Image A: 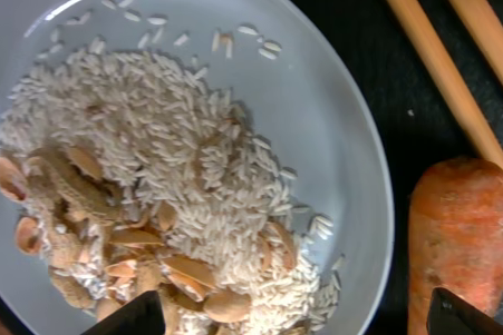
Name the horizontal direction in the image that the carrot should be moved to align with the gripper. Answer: Left.
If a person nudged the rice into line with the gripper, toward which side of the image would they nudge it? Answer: Right.
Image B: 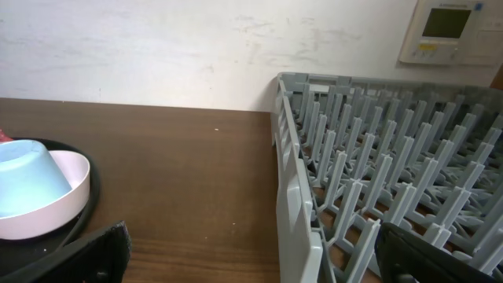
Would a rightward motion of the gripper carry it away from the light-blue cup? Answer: Yes.
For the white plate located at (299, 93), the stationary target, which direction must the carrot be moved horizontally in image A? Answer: Left.
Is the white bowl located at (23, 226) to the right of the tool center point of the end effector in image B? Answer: No.
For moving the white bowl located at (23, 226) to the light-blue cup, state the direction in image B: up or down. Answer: Up.
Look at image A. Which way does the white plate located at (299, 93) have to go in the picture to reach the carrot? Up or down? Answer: Down.
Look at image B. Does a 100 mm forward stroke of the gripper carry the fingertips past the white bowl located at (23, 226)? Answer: No.
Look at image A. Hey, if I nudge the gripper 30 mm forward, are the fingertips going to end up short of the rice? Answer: Yes.
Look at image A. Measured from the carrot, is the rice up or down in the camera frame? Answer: Up.
